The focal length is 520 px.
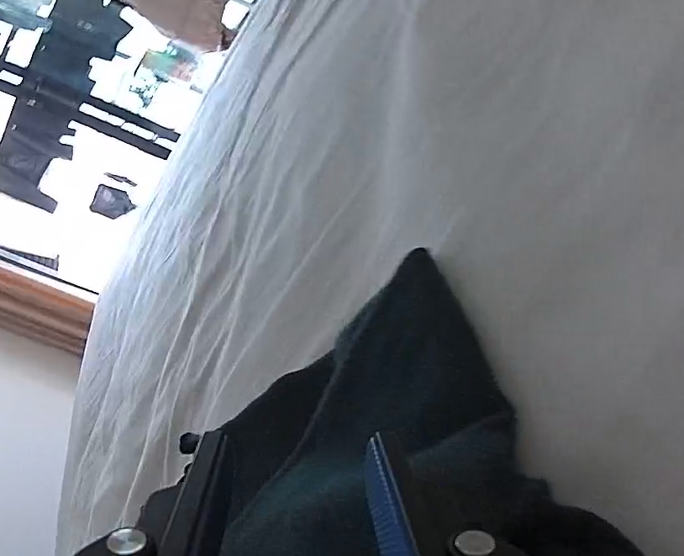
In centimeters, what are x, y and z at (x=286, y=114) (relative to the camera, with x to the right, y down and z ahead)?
(-6.2, -18.9, 58.0)

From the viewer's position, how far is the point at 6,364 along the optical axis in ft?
6.359

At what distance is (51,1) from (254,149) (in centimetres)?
235.8

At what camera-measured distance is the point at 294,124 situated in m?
0.542

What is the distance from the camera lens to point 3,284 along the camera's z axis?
2.044m

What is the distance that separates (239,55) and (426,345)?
1099 millimetres

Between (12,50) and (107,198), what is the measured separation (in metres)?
1.196

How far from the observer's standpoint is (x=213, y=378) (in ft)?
1.433

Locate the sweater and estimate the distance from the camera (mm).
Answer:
(377, 402), 245 mm

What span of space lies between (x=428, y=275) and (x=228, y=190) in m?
0.455

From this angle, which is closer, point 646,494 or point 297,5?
point 646,494

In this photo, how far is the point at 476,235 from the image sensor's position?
249mm

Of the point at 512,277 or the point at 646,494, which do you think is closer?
the point at 646,494

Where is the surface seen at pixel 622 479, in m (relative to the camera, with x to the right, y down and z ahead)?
(0.093, 0.063, 0.143)

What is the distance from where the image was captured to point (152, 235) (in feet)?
3.370

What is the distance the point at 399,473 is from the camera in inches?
3.90

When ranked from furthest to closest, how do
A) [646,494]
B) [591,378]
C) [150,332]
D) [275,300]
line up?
1. [150,332]
2. [275,300]
3. [591,378]
4. [646,494]

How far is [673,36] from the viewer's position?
18.5cm
